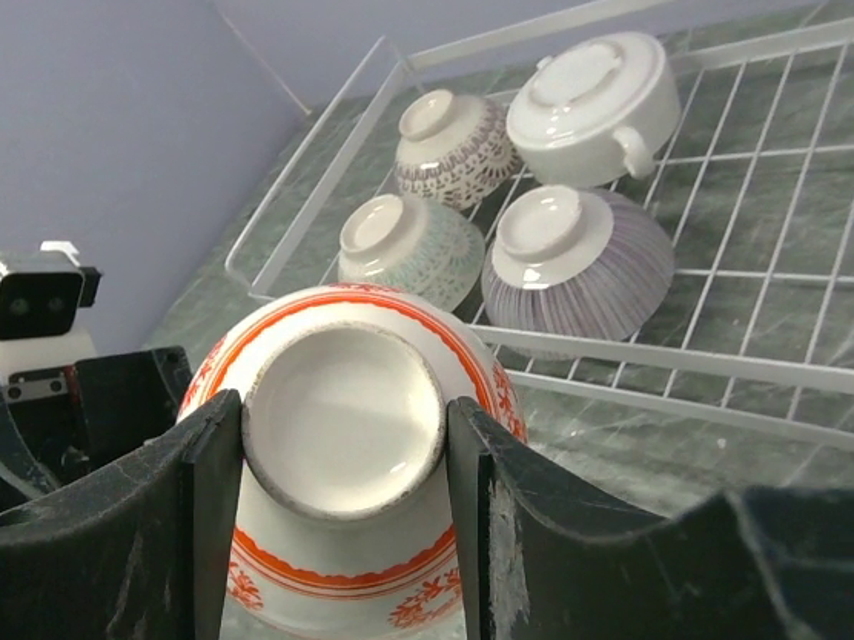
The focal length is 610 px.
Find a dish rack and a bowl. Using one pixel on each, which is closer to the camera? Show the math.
Dish rack: at (655, 359), depth ≈ 24.8 cm
Bowl: at (347, 372), depth ≈ 15.2 cm
Comparison: 15.2 < 24.8
Answer: bowl
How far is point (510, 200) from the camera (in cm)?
50.3
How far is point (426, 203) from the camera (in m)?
0.422
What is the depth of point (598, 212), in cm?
32.4
